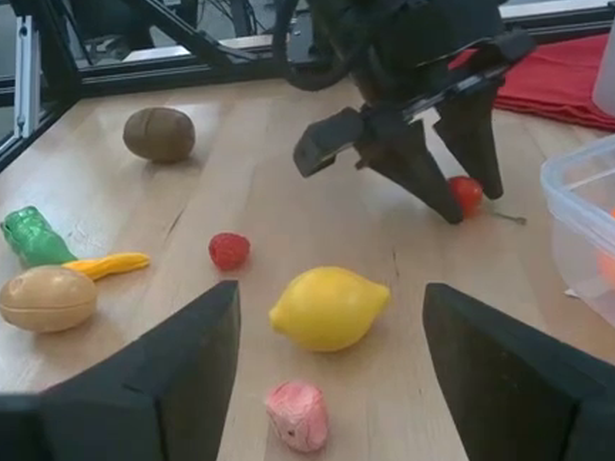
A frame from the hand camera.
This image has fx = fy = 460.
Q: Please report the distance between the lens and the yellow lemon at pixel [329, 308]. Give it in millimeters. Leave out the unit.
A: 228
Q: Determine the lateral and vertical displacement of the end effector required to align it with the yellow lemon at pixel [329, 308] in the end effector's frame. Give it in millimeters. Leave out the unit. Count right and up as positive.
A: [9, -57]
